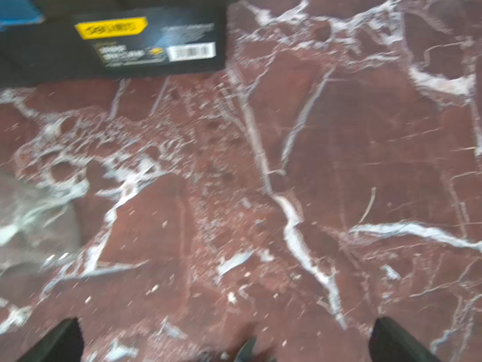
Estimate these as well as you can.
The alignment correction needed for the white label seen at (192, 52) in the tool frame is 32 millimetres to the left and 52 millimetres up.
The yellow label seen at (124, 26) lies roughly 228 millimetres from the fingertips.
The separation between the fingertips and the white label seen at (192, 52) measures 237 millimetres.
